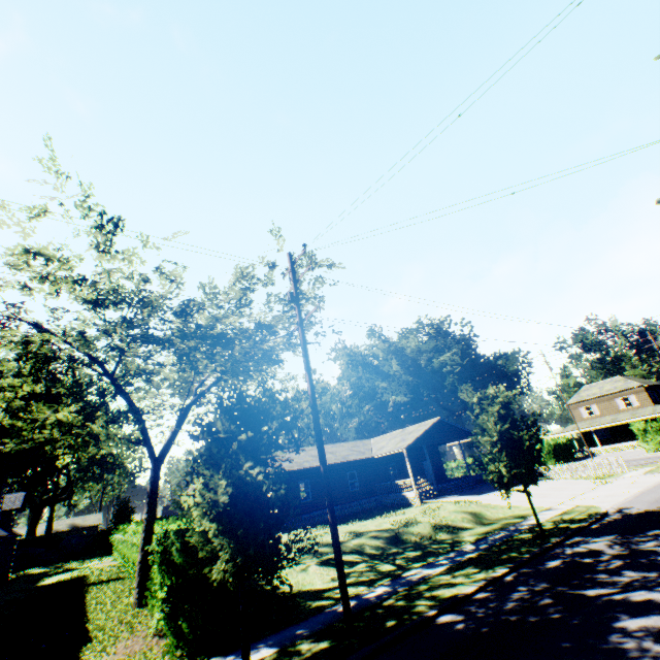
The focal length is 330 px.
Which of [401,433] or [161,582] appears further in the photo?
[401,433]

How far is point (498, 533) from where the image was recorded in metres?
15.3

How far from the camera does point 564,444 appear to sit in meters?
49.3

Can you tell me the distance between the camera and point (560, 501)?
791 inches

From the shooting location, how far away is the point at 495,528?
16.8 metres

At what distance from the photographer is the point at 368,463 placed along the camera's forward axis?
31.8 m

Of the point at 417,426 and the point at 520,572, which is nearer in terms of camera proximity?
the point at 520,572

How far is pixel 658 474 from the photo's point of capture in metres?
22.4

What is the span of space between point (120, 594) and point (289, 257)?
54.5 feet

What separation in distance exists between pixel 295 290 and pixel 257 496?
7275 millimetres

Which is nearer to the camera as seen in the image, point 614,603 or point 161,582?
point 614,603

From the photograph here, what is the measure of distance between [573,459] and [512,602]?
5359 cm

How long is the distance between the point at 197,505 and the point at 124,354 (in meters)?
6.18

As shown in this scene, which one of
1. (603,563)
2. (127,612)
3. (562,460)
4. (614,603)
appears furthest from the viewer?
(562,460)

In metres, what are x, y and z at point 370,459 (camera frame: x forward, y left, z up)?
(32.12, -3.97, -12.60)

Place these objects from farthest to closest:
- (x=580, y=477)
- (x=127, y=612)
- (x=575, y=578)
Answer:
(x=580, y=477)
(x=127, y=612)
(x=575, y=578)

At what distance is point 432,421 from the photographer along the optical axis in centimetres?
3155

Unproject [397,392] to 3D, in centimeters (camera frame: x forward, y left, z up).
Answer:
(7869, -1611, -1488)

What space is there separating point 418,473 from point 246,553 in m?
30.5

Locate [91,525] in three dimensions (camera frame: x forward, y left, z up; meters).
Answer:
(70.31, 50.87, -41.64)

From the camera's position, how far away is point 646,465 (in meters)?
27.5

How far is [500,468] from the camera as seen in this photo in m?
13.9

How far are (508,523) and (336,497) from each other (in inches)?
588
